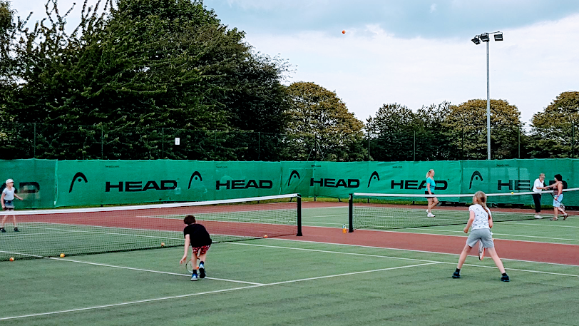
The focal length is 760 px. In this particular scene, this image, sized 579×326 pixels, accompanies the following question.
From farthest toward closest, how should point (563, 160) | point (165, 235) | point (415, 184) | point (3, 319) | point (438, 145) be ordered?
1. point (438, 145)
2. point (415, 184)
3. point (563, 160)
4. point (165, 235)
5. point (3, 319)

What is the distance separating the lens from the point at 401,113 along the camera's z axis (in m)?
63.3

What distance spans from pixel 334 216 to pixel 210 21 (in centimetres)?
3100

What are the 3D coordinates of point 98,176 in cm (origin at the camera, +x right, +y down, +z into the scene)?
(-818, 57, 3389)

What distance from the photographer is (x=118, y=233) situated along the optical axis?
22189 millimetres

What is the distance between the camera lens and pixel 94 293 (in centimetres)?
1139

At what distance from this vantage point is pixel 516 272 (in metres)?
12.8

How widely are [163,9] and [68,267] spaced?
41.9 metres

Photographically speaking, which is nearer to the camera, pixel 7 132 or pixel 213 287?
pixel 213 287

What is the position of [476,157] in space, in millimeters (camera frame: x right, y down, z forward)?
(13648, -406, 54331)

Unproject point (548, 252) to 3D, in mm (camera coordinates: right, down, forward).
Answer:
(5564, 1922, 15898)

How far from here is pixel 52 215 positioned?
3034 cm

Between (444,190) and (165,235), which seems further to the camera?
(444,190)

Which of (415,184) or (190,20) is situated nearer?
(415,184)

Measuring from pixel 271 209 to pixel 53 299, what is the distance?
2416cm

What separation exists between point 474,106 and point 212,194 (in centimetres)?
3419

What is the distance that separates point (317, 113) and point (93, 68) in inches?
1100

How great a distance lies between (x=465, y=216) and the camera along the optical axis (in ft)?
93.8

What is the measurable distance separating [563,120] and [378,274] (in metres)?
53.5

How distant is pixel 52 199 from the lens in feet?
106

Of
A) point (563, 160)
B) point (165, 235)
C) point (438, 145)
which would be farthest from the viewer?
point (438, 145)

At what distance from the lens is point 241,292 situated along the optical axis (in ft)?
36.8

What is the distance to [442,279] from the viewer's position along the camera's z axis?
39.9 feet
